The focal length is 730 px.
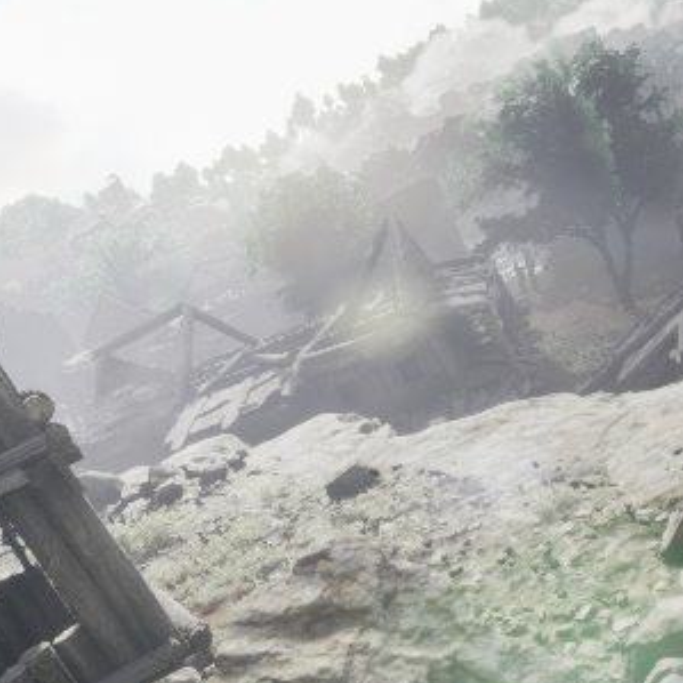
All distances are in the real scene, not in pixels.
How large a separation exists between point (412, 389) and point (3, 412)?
1887 cm

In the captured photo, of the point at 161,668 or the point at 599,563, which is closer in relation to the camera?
the point at 599,563

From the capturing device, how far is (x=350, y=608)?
17.9ft

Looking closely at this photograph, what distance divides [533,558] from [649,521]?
1184 mm

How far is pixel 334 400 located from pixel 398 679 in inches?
836

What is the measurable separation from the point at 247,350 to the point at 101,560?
89.7 feet

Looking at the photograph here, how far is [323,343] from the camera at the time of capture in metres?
28.3

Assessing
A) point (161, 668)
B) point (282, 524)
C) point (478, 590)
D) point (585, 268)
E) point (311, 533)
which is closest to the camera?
point (478, 590)

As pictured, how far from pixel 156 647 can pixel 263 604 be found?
2.37 metres

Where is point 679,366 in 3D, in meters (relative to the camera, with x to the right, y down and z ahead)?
(9.79, 0.76, 20.05)

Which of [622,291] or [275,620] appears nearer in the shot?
[275,620]

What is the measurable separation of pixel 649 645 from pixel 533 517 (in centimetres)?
295

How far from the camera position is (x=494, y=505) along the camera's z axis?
8277 millimetres

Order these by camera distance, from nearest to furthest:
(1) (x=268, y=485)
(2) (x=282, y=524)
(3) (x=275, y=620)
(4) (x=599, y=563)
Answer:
1. (3) (x=275, y=620)
2. (4) (x=599, y=563)
3. (2) (x=282, y=524)
4. (1) (x=268, y=485)

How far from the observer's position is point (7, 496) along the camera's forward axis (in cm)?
716

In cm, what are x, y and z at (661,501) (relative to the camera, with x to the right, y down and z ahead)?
(316, 159, 679)

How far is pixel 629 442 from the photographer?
842cm

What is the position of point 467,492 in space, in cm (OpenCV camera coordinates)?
(167, 199, 931)

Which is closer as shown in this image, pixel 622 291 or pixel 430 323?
pixel 430 323

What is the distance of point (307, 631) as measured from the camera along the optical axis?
555cm

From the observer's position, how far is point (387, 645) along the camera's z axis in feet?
16.7

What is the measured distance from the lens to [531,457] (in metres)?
9.37

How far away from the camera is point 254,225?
40322 mm
